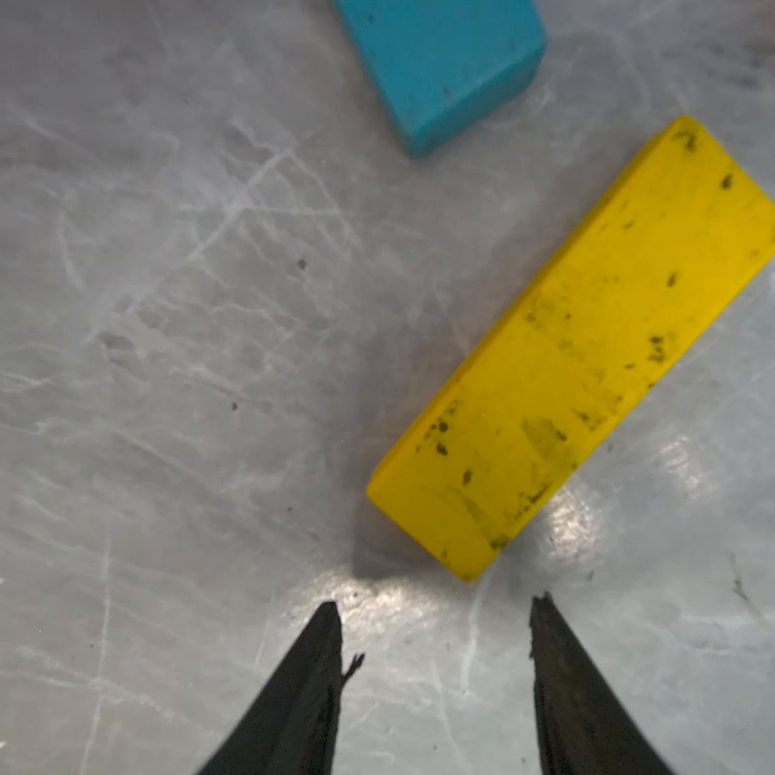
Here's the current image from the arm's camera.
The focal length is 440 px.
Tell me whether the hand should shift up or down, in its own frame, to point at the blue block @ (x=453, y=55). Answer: up
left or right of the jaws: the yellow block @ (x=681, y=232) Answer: right
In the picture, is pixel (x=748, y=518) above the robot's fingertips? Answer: yes
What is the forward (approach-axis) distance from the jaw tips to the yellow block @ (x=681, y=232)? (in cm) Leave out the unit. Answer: 2.3
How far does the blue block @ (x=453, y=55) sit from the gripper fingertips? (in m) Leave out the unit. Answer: 0.105
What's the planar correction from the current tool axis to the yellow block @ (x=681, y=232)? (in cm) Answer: right: 4.5, up: 7.4
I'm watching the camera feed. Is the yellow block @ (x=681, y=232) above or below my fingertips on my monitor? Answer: above
